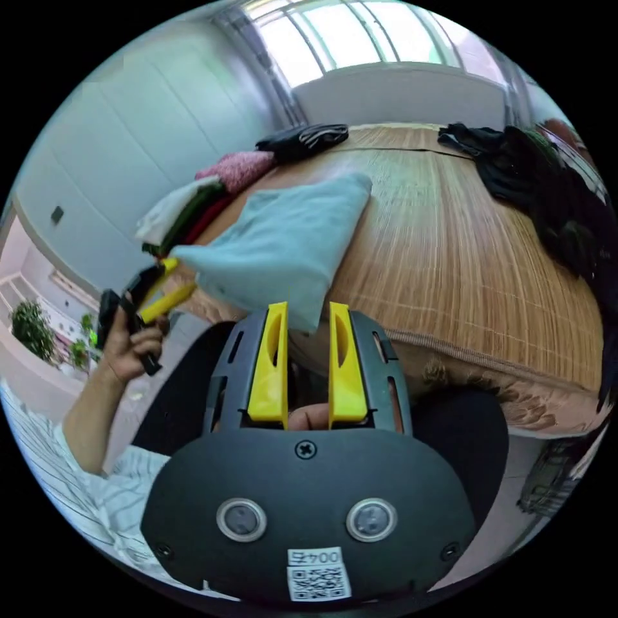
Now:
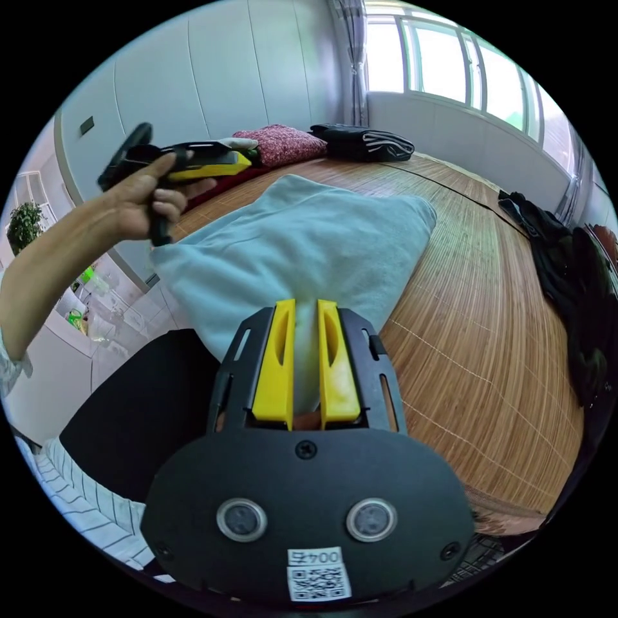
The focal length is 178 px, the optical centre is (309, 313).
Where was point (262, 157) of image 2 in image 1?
[227, 187]
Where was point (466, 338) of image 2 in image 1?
[410, 250]
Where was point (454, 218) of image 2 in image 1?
[392, 172]
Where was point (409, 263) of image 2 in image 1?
[350, 220]
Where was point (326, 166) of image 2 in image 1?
[281, 173]
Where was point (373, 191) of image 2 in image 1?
[321, 180]
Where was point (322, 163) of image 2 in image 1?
[277, 172]
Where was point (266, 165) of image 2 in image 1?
[233, 192]
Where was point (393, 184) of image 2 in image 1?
[336, 167]
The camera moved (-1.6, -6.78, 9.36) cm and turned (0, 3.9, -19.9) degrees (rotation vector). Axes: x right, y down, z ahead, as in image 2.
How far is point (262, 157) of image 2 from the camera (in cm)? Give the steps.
In image 1: (227, 187)
Lens distortion: too large to triangulate
Depth ≈ 47.7 cm
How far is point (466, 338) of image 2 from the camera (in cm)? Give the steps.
In image 1: (410, 250)
Lens distortion: too large to triangulate
Depth ≈ 15.2 cm
